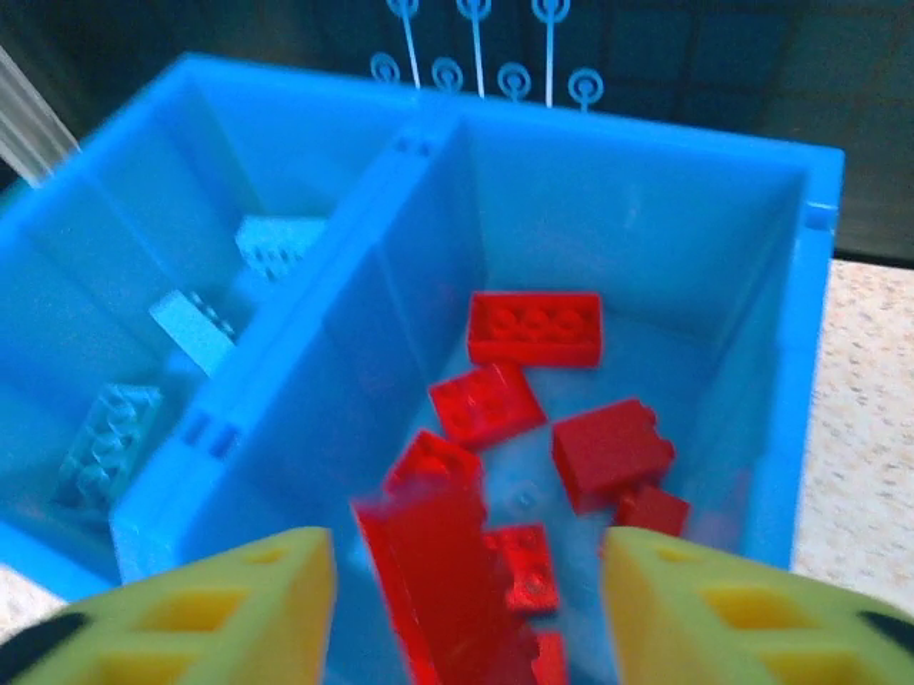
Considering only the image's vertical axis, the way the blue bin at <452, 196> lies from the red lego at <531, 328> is up.
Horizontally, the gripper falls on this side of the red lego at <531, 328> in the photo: left
